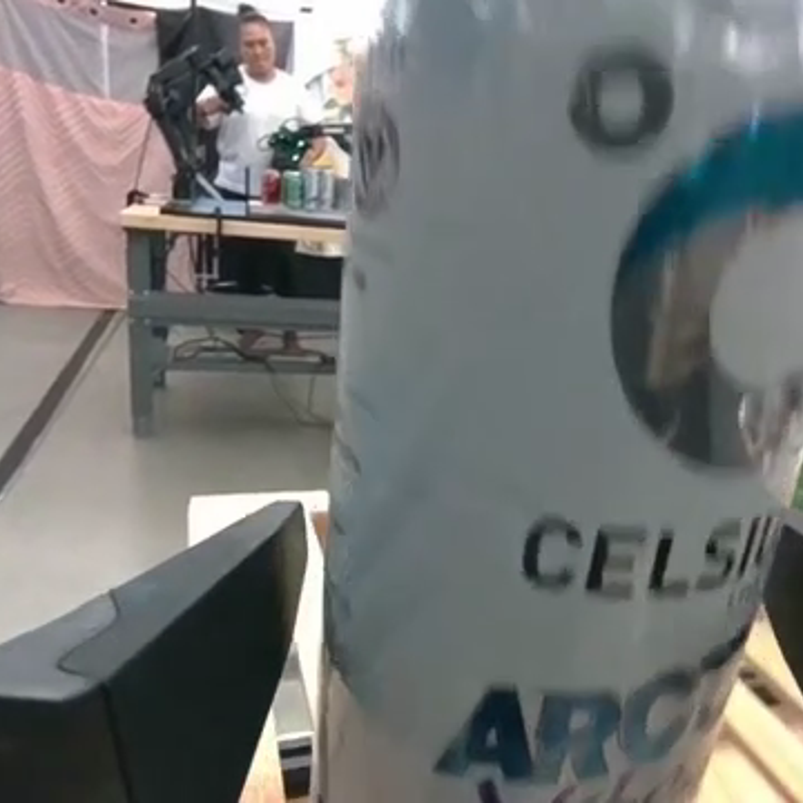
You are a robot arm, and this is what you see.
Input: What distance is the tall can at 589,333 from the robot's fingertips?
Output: 2.0 in.
